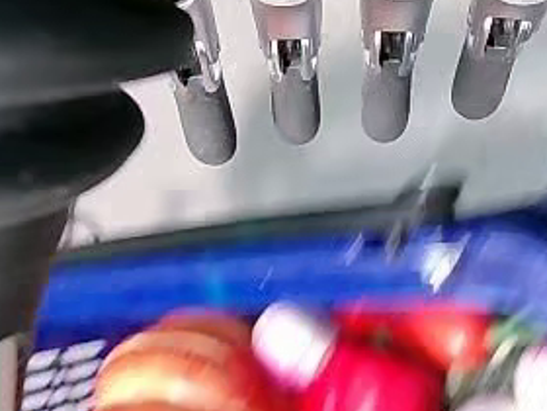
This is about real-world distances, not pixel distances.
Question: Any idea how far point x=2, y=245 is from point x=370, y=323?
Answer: 13.8 inches

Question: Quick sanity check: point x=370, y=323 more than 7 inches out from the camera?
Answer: yes

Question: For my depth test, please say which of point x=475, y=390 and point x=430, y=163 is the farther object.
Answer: point x=430, y=163

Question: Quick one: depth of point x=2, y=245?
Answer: 2.4 inches

